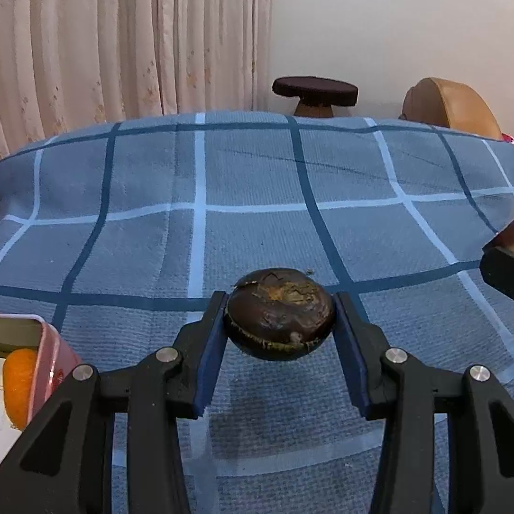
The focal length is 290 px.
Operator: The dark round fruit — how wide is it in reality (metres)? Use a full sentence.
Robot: The breadth of the dark round fruit is about 0.041 m.
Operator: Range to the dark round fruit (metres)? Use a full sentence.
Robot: In this image, the depth of the dark round fruit is roughly 0.100 m.
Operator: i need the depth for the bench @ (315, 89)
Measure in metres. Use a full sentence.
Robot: The distance from the camera to the bench is 1.802 m.
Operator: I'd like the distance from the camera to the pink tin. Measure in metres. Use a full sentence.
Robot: The photo places the pink tin at a depth of 0.099 m.
